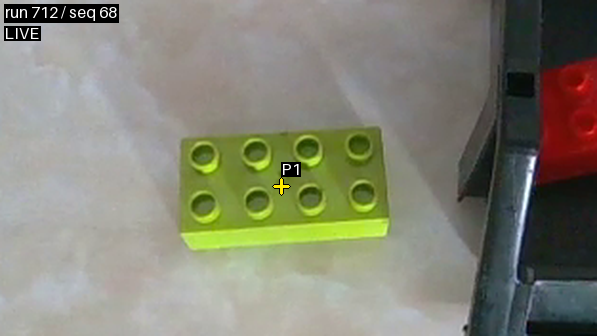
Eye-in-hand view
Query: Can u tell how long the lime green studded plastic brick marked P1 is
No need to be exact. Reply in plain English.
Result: I'd put the lime green studded plastic brick marked P1 at 0.06 m.
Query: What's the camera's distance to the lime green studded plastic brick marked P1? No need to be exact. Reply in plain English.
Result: About 0.23 m from the camera.
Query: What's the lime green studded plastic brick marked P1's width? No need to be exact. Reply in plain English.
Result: Roughly 0.03 m.
